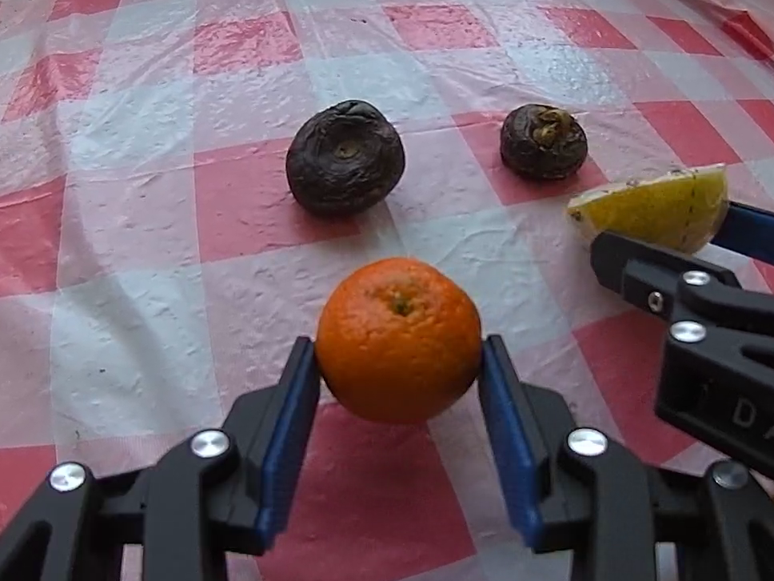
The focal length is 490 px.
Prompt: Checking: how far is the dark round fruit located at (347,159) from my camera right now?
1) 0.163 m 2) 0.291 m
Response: 1)

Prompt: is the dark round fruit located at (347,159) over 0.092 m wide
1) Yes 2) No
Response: 2)

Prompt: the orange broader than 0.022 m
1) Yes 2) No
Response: 1)

